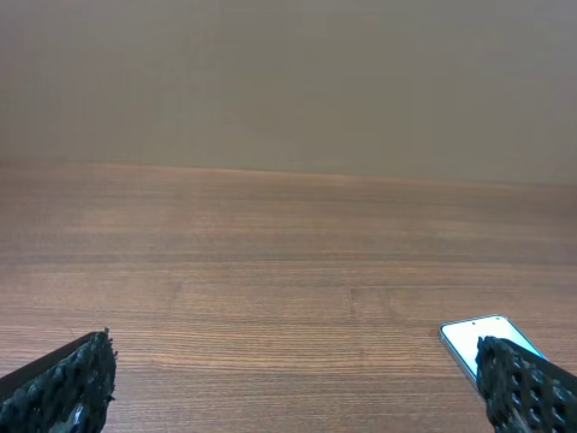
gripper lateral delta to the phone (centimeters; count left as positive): -13.6
